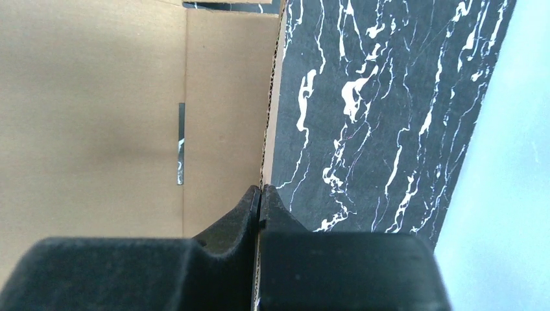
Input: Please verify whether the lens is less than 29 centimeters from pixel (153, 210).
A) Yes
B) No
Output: A) Yes
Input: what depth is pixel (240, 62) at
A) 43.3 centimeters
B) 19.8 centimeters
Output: B) 19.8 centimeters
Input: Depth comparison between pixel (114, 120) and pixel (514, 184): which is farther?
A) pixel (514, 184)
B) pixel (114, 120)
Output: A) pixel (514, 184)
